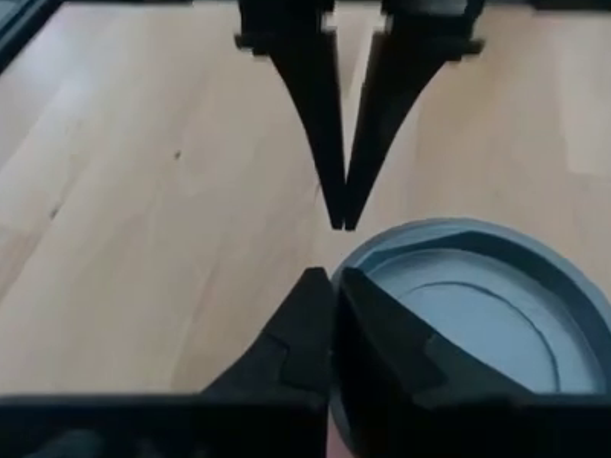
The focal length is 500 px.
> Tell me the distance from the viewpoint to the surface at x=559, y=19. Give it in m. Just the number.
0.391
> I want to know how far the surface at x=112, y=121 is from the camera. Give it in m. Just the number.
0.302
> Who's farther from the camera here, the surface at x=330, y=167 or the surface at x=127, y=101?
surface at x=127, y=101
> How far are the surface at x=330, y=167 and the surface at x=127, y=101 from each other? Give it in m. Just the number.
0.198
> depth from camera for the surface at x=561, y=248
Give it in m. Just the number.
0.270
